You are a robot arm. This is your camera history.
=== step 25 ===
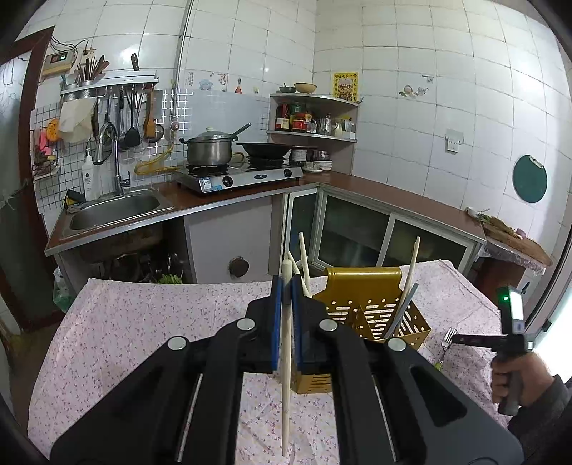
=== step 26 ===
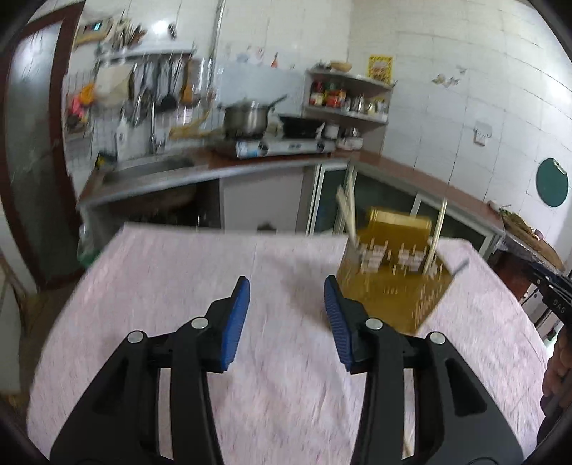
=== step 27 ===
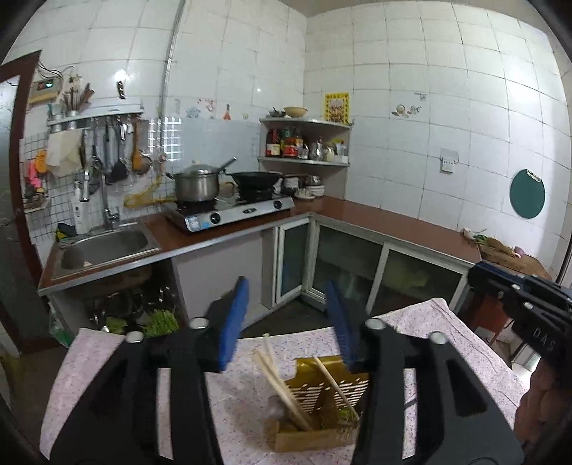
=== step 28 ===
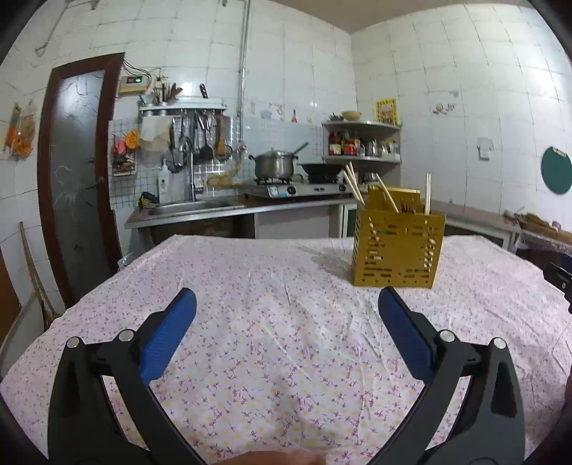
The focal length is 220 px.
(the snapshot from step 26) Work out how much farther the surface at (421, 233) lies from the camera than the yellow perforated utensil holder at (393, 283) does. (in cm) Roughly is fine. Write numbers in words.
Five centimetres.
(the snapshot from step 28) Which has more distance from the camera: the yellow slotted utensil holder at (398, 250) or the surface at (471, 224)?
The surface at (471, 224).
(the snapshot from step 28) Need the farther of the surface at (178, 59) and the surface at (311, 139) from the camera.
The surface at (311, 139).
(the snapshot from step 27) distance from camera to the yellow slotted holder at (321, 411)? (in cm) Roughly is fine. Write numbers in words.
Twenty-five centimetres.
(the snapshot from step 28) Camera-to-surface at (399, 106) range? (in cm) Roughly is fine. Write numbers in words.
One hundred sixty-nine centimetres.
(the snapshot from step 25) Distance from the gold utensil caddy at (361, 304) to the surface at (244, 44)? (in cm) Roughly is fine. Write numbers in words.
One hundred eighty-two centimetres.
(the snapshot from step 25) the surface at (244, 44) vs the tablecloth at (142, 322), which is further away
The surface at (244, 44).
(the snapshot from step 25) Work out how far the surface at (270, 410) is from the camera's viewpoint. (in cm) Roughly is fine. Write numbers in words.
Twenty-two centimetres.
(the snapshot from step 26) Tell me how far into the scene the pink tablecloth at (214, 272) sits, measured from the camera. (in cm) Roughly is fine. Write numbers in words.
Thirty-eight centimetres.
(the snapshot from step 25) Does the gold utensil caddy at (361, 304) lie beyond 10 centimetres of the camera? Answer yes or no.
Yes.
